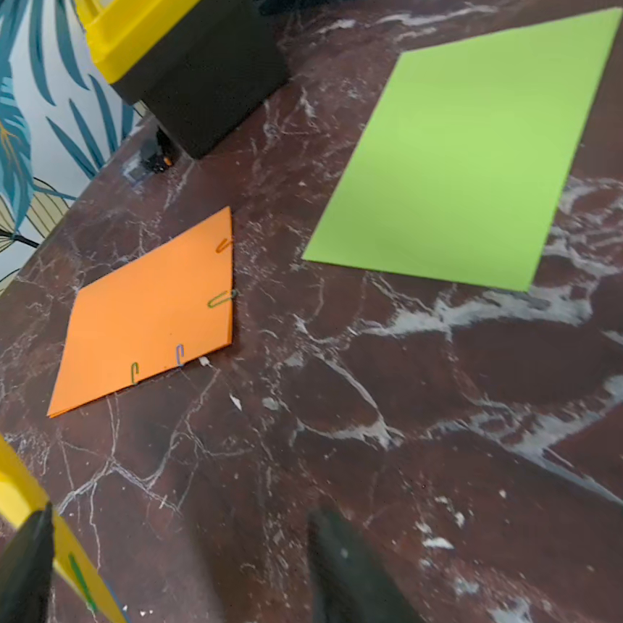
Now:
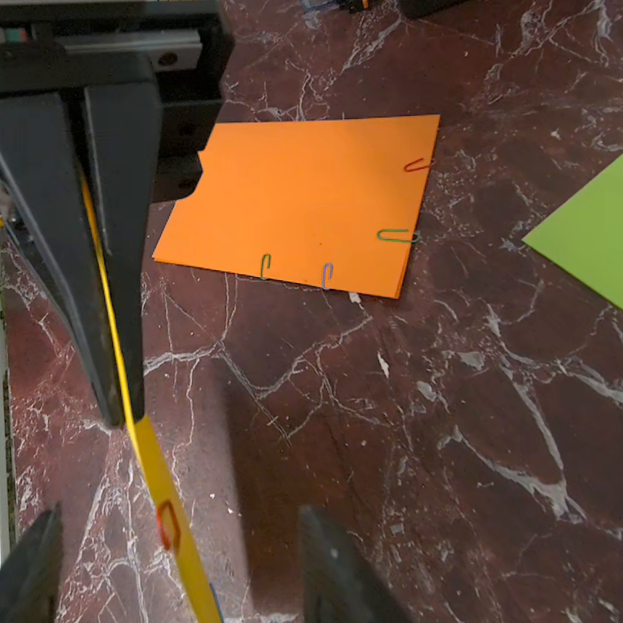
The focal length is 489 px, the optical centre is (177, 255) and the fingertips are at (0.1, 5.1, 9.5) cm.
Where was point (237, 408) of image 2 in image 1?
[133, 508]
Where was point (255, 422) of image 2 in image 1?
[149, 511]
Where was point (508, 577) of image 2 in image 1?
[369, 523]
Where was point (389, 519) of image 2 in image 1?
[270, 531]
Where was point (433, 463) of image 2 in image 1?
[290, 460]
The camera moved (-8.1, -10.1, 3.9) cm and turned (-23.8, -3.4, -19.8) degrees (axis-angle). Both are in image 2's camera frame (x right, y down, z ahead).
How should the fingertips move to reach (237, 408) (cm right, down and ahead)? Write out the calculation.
Match in image 1: (133, 508)
Lens distortion: small
Without the rotation = (133, 508) rotated by (23.8, 3.4, 19.8) degrees = (124, 267)
Disparity in y = 267 − 408 = -141 px
Pixels from centre = 267 − 255 = 12 px
Depth = (focal length × move down − pixels from centre × move ahead) / disparity = (489 × (-10.1) − 12 × 3.9) / (-141) = (-4938.9 − 46.8) / (-141) = -4985.7 / (-141) = 35.4 cm
Right of the camera ≈ 4.3 cm
Down from the camera ≈ 10.4 cm
Offset = (right, down, depth) − fingertips = (4.3, 10.4, 35.4) − (0.1, 5.1, 9.5) = (4.2, 5.3, 25.9) cm
Between the fingers? no
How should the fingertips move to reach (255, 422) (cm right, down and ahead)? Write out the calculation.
Match in image 1: (149, 511)
Lens distortion: small
Without the rotation = (149, 511) rotated by (23.8, 3.4, 19.8) degrees = (137, 274)
Disparity in y = 274 − 422 = -148 px
Pixels from centre = 274 − 255 = 19 px
Depth = (focal length × move down − pixels from centre × move ahead) / disparity = (489 × (-10.1) − 19 × 3.9) / (-148) = (-4938.9 − 74.1) / (-148) = -5013 / (-148) = 33.9 cm
Right of the camera ≈ 5.4 cm
Down from the camera ≈ 10.8 cm
Offset = (right, down, depth) − fingertips = (5.4, 10.8, 33.9) − (0.1, 5.1, 9.5) = (5.3, 5.7, 24.4) cm
Between the fingers? no
